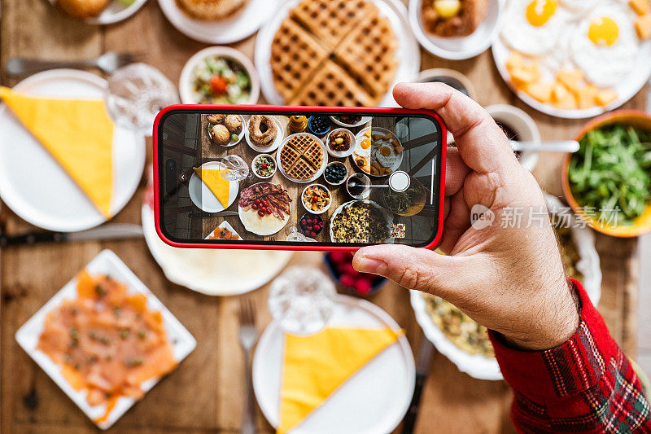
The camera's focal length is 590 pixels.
**Please work out how wide the smartphone seen at column 298, row 176 is. (Unit: inches)**
2.9 in

**What would you say the width of the red smartphone case seen at column 294, row 109 is, in inches?**
2.9 in

**How much does the red smartphone case seen at column 294, row 109 measure along its longest side, in inches?**
6.0 in

**Need the smartphone seen at column 298, row 176's length. (Unit: inches)**
6.0 in

